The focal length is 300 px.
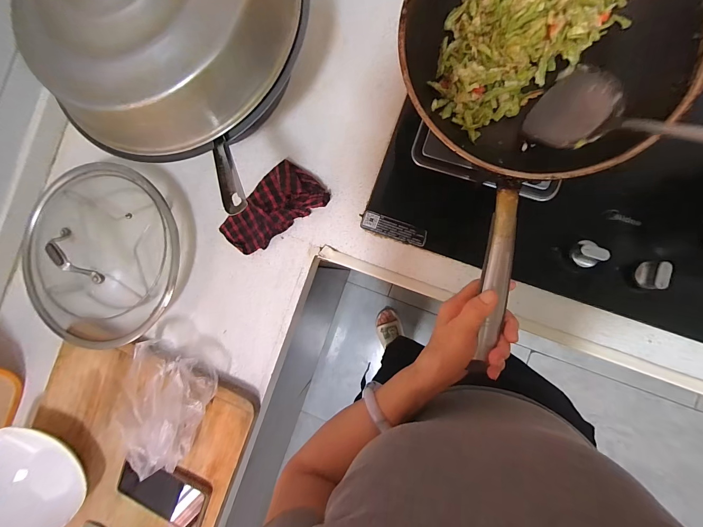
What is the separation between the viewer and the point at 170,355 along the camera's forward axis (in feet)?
1.579

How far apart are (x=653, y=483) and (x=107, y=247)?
1.872 meters

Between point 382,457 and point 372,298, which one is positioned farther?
point 372,298

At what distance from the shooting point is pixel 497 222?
0.334 metres

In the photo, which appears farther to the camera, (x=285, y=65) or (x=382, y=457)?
(x=285, y=65)

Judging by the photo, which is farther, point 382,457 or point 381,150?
point 381,150

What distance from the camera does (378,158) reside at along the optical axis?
0.511 metres

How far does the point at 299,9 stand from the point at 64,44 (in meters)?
0.263

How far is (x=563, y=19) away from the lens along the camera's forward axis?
0.373m

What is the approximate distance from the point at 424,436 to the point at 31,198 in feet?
2.712

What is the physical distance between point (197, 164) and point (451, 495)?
1.948 feet

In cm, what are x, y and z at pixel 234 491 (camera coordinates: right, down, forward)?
(-20.9, 40.8, 53.7)

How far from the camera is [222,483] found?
49.8 cm

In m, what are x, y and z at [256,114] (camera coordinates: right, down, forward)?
(-0.122, -0.190, 0.385)

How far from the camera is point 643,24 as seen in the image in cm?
36.7

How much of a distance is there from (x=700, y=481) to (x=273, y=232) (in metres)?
1.749

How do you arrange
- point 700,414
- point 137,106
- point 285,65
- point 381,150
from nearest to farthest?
point 137,106, point 285,65, point 381,150, point 700,414

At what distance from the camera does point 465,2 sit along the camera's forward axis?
15.35 inches

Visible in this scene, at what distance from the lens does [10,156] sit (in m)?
0.597

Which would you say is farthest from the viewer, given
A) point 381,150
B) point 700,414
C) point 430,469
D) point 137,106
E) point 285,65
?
point 700,414

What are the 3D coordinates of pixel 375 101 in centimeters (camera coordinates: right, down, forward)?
(4.1, -27.5, 51.0)

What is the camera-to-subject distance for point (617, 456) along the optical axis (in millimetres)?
1115

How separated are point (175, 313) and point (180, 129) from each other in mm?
333
